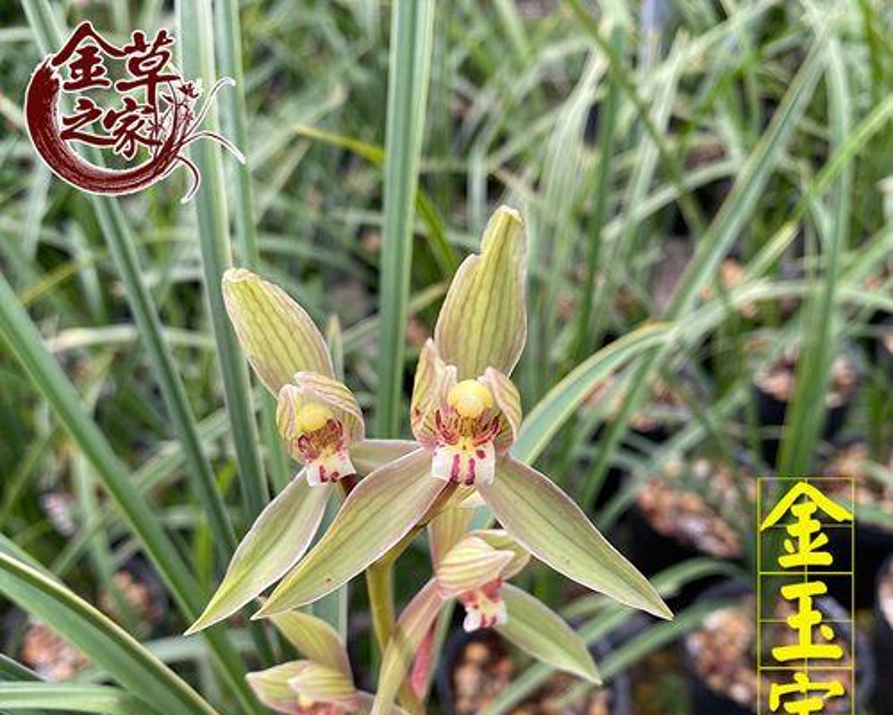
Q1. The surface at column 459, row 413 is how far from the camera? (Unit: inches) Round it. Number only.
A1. 8

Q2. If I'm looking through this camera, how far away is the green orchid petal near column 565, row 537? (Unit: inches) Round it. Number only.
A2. 8

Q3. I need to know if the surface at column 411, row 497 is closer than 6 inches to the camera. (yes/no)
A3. No.

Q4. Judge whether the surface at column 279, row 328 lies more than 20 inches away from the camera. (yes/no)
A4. No.

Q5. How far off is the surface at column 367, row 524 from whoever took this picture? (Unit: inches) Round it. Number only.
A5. 8

